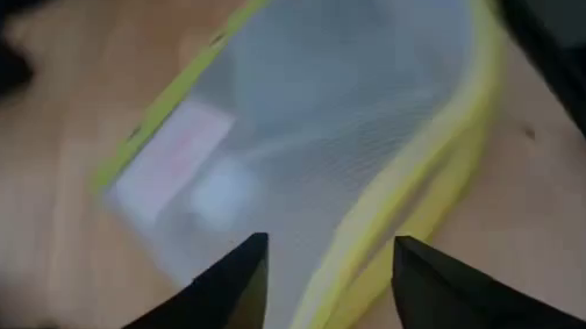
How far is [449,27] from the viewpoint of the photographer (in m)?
0.278

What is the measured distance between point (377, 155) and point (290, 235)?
0.078 m

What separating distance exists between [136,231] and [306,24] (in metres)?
0.217

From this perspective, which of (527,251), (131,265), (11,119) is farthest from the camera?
(11,119)

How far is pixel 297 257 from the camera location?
0.239m

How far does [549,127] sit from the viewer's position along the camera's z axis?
0.753 ft

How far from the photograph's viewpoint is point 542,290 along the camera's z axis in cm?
19.6

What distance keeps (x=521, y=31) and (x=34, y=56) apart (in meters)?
0.487

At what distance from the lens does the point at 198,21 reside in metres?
0.368

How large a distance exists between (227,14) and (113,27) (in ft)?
0.467

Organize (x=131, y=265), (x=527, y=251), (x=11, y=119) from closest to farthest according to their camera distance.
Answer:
(x=527, y=251)
(x=131, y=265)
(x=11, y=119)

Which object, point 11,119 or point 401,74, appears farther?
point 11,119

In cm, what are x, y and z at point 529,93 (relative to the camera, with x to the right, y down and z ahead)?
(14.9, -4.5, 24.1)

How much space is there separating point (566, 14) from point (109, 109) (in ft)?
1.210

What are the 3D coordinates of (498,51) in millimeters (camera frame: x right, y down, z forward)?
(138, -76, 259)

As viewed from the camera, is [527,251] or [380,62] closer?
[527,251]

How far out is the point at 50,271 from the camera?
28.7 cm

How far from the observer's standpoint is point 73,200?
31.5cm

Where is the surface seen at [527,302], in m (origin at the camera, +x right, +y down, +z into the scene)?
(0.040, 0.024, 0.064)

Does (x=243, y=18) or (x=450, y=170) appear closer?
(x=450, y=170)

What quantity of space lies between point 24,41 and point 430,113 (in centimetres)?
47.7

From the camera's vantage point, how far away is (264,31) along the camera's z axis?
0.334 m

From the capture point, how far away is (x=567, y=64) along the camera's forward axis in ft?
0.778
